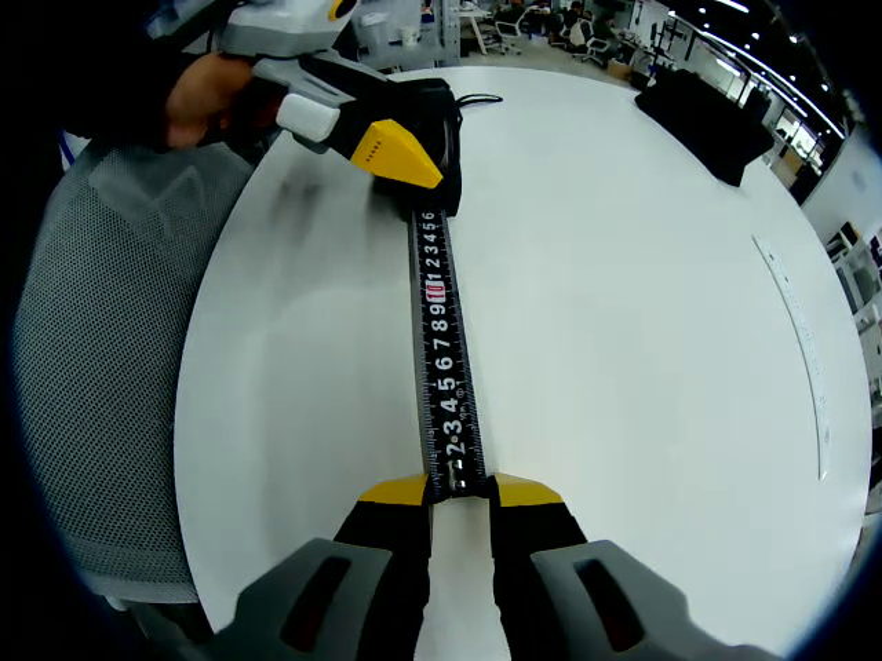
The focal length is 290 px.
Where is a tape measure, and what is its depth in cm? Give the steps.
Location: (445, 391)
Opposite edges: (416, 358), (466, 351)
Apparent size = sqrt((466 - 416)**2 + (358 - 351)**2) = 50 px
Physical size ~ 2.3 cm
Distance from the camera = focal length * physical size / apparent size = 290 * 2.3 / 50 = 13.3 cm
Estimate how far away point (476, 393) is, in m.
0.142
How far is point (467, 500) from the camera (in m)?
0.120
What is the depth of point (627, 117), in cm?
27.9
